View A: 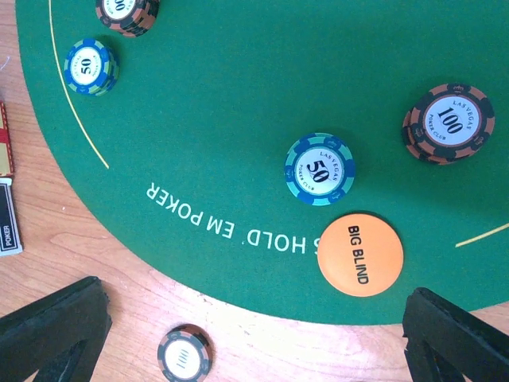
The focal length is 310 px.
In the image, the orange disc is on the right.
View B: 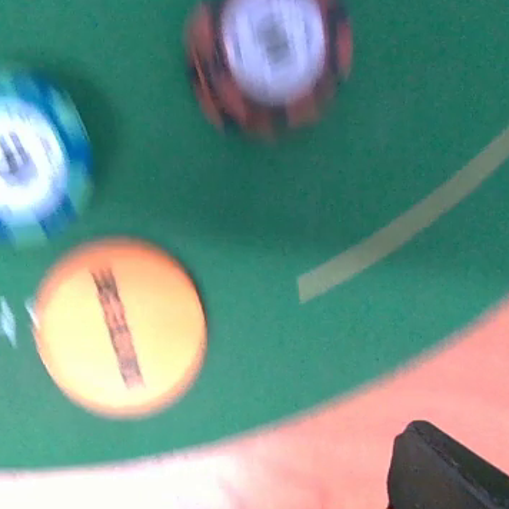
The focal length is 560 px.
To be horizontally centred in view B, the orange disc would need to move right.
